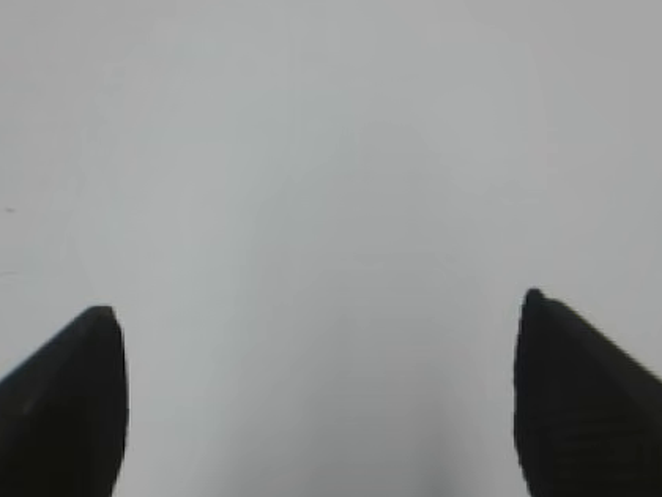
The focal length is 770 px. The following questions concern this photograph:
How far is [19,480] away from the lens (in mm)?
84

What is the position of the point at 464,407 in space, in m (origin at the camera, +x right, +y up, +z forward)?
(0.058, -0.068, 0.341)

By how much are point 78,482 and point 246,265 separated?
0.272m

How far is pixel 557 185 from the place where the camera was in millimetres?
409

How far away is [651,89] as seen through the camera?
453 mm

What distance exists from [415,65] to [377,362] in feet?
0.622

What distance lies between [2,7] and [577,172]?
345 mm

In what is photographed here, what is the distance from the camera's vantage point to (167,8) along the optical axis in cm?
46.2

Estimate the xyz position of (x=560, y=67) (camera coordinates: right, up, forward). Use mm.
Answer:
(137, 108, 457)

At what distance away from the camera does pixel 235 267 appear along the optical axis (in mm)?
370

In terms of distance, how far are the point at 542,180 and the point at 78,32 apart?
0.912 ft

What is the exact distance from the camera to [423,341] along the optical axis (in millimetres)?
356

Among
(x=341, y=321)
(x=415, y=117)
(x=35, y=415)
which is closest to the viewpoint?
(x=35, y=415)

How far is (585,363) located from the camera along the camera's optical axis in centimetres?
10.1

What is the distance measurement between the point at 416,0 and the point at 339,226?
18.1cm

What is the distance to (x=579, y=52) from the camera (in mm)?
465

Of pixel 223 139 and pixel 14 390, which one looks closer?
pixel 14 390

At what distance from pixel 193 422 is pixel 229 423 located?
0.050 feet

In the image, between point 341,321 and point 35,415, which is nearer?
point 35,415

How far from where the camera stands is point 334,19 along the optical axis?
46.7 cm

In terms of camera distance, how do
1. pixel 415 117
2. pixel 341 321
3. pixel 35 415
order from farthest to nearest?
1. pixel 415 117
2. pixel 341 321
3. pixel 35 415

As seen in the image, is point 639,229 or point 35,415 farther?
point 639,229

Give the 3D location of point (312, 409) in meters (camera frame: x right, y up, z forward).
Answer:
(-0.008, -0.068, 0.337)
